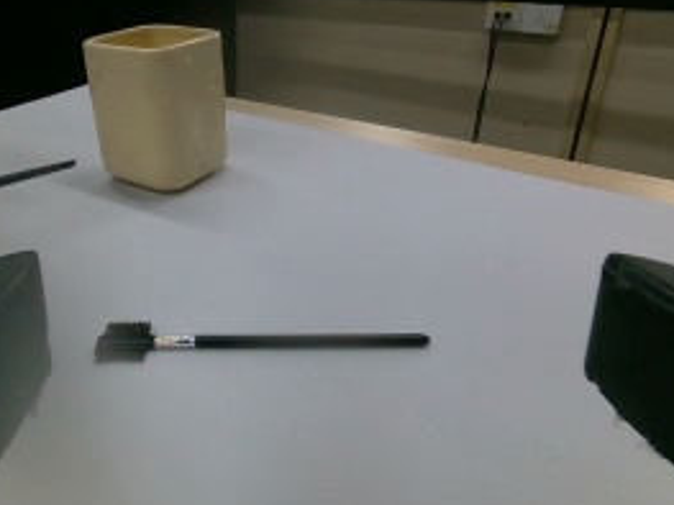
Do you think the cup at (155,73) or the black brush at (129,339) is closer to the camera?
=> The black brush sits closer.
